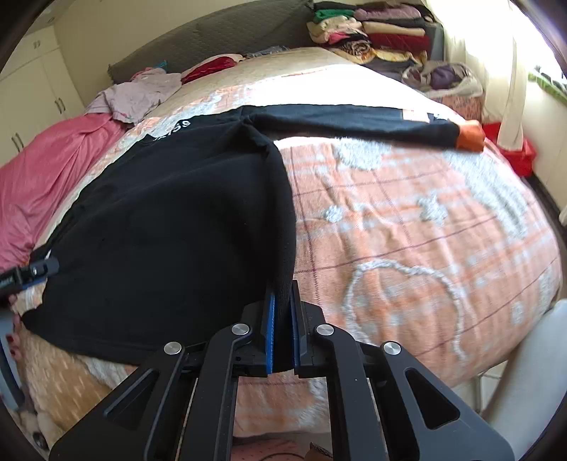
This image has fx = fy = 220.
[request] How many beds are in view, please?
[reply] One bed.
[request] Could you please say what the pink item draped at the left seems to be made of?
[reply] It seems to be fabric.
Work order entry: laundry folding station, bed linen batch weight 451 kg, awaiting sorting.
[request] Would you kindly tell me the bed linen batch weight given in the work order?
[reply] 451 kg.
[request] Is the surface at (216, 295) more remote from the camera than the surface at (274, 386)? Reply YES or NO.
[reply] YES
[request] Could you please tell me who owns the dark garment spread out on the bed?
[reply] I'm sorry, but the photo can't show who owns it.
[request] Tell me the distance from the viewpoint to the black sweater located at (170, 227). I need it in cm. Number only.
[reply] 18.8
